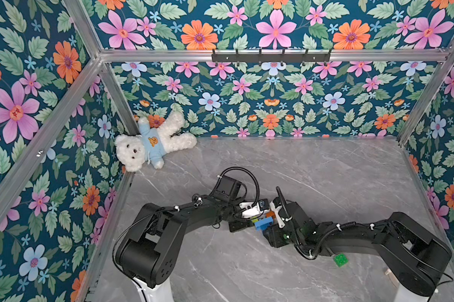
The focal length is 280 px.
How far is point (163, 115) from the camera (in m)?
1.165
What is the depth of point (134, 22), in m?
0.874
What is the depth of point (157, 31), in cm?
89.7
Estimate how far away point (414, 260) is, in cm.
48.4
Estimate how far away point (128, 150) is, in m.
1.058
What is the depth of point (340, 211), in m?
1.003
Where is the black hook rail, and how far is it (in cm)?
(307, 57), 93.0 cm
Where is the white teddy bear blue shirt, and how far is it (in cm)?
(150, 146), 109.6 cm
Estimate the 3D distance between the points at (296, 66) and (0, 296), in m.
1.035
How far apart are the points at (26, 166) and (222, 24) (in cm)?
66.4
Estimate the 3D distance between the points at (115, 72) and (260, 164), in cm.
64.2
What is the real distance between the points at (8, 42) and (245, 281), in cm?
86.4
